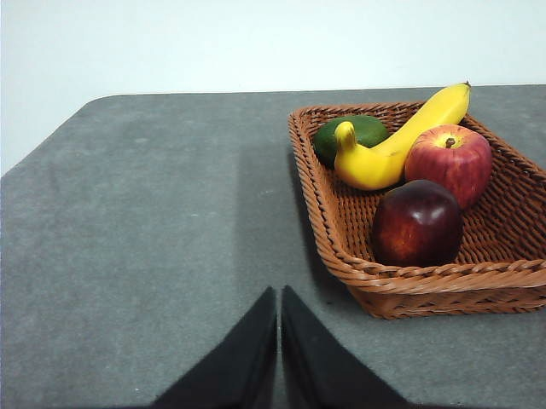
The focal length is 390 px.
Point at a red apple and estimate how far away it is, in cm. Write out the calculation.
Position in the image: (450, 163)
Edge pixels: (415, 143), (489, 181)
Size in pixels = √((489 - 415)² + (181 - 143)²) = 83 px
Real size ≈ 6.7 cm
Depth = focal length × real size / size in pixels = 390 × 6.7 / 83 = 31.5 cm
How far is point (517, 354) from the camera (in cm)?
24.1
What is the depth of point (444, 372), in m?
0.23
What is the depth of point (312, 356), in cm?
8.1
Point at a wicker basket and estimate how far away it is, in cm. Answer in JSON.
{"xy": [443, 281], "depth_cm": 21.0}
